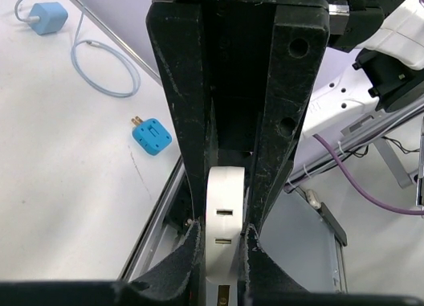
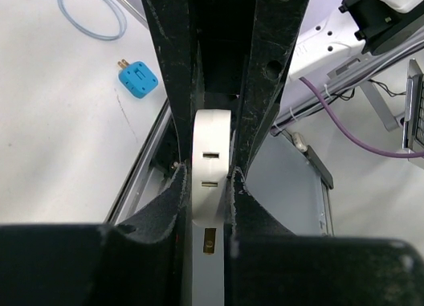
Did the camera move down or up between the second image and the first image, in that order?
Up.
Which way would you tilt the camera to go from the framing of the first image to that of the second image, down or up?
Down.
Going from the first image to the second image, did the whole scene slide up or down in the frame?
Up.
